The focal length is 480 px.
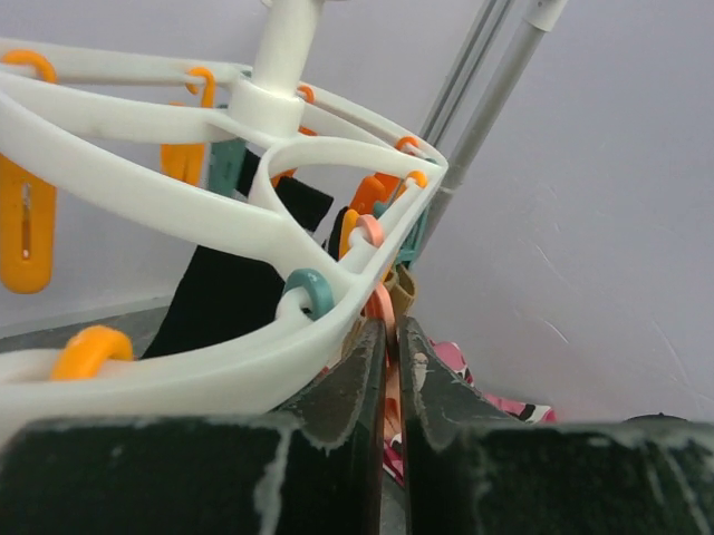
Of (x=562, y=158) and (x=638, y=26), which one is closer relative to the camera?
(x=638, y=26)

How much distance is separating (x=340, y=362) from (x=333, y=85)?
597 millimetres

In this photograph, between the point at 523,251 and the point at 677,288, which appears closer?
the point at 677,288

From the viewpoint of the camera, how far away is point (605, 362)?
652mm

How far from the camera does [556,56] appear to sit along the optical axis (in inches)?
25.30

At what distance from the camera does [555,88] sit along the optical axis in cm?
65.1

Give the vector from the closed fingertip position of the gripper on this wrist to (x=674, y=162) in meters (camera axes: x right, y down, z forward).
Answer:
(0.377, -0.148, 0.407)

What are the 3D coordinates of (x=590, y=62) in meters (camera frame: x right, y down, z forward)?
(0.309, -0.271, 0.610)

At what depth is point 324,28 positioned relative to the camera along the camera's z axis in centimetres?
57.9

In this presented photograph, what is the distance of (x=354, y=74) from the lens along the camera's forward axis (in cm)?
64.8

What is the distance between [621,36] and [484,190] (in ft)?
0.911

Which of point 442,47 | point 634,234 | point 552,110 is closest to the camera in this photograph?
point 634,234

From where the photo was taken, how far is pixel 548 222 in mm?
686

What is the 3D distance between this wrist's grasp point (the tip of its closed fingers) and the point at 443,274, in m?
0.707

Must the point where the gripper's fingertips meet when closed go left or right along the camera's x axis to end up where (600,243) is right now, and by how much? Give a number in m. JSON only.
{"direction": "right", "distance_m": 0.324}

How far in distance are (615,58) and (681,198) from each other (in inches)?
7.81

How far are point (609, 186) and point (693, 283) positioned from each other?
0.527 ft

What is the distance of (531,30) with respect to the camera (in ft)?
1.332

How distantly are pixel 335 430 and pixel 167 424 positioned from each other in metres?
0.039

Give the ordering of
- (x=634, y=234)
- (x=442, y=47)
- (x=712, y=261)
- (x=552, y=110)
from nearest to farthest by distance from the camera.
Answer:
(x=712, y=261) → (x=634, y=234) → (x=552, y=110) → (x=442, y=47)

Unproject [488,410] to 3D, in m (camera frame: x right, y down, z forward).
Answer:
(0.022, 0.024, 0.077)

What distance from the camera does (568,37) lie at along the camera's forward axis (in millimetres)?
627

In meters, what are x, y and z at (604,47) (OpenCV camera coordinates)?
(0.320, -0.286, 0.595)

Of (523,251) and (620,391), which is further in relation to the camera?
(523,251)

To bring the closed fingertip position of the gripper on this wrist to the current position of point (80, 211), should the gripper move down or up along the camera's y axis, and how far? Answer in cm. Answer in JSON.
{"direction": "up", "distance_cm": 8.2}

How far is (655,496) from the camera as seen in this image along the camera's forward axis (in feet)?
0.094

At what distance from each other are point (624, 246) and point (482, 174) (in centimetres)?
24.3
